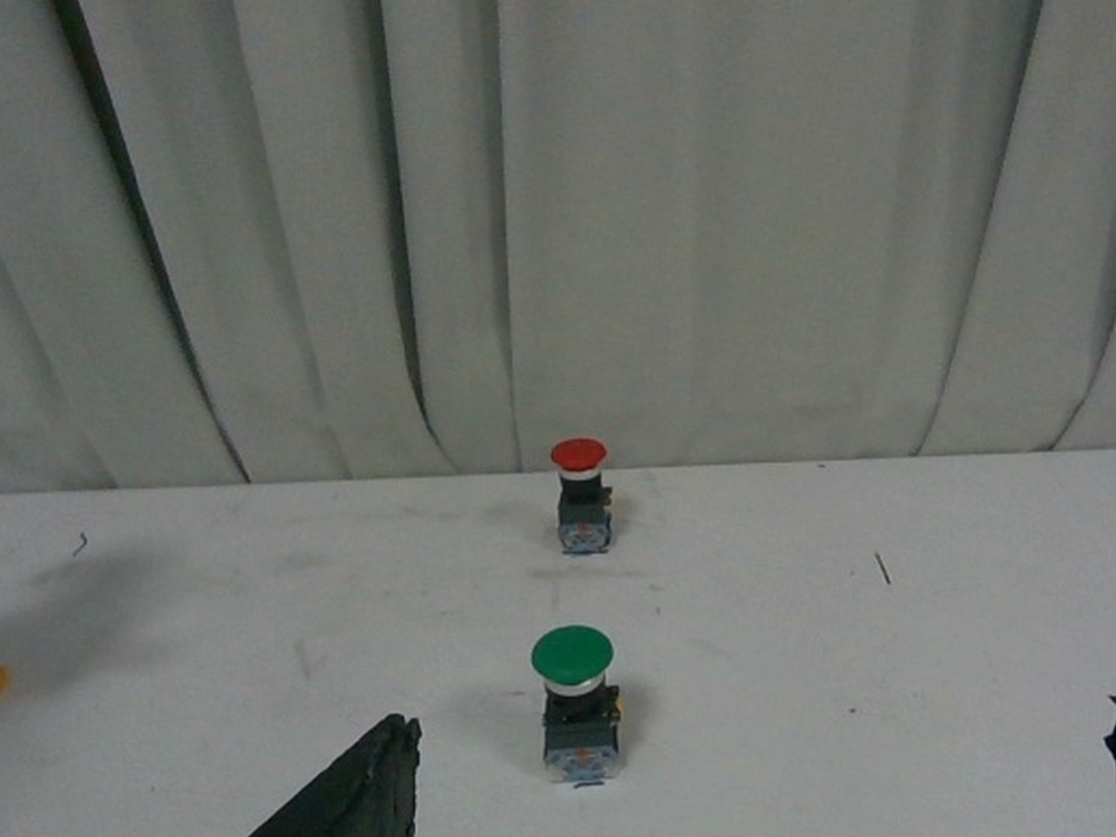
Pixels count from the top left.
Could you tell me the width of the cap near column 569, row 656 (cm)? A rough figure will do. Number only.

4

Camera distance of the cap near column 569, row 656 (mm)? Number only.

399

